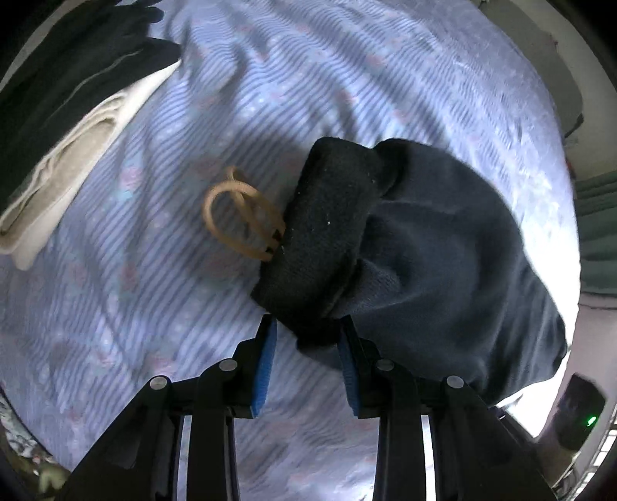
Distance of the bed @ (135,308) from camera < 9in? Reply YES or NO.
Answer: YES
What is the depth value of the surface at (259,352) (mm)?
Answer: It's about 83mm away.
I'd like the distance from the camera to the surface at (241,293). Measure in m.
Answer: It's about 0.141m away.
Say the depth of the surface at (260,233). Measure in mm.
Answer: About 141mm.
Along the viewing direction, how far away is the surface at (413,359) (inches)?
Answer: Its depth is about 5.3in.
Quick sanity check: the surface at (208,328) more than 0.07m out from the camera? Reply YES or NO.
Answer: YES
